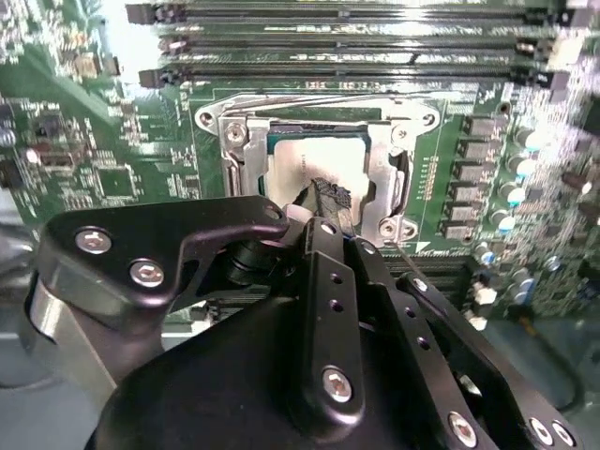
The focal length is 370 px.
Prompt: From the camera, how far is the point at <125, 69> (inches)? No need to be exact. Return JSON.
Response: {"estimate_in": 6}

Prompt: For this image, determine the depth of the flat silver cpu @ <308, 159>. (in inches) No need to be exact. Return JSON.
Response: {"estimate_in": 6}

Prompt: Which one is more distant from the lens: the point at <185, 264> or the thin metal cpu cover @ <235, 131>? Return JSON.
Response: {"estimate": "thin metal cpu cover @ <235, 131>"}

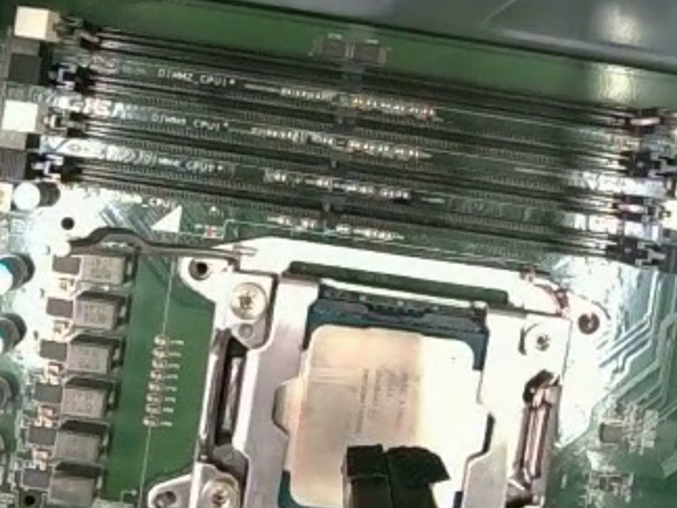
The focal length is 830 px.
Prompt: From the camera, how far is the cpu cover @ <241, 387> (inches)? No need to be exact. Return JSON.
Response: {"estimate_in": 8}

Prompt: For this image, determine the depth of the point at <78, 90>. (in inches) No need to be exact. Return JSON.
Response: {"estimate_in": 7}

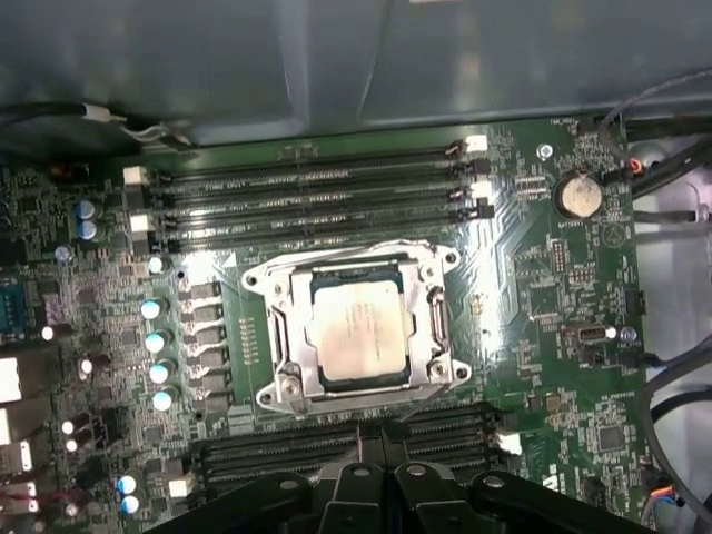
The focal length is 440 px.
Prompt: From the camera, how far is the point at <435, 109> (inches)? No need to be exact. Return JSON.
Response: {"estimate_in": 8}

Prompt: For this image, determine the depth of the cpu cover @ <429, 323>. (in inches) No need to be exact. Return JSON.
Response: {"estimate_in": 8}

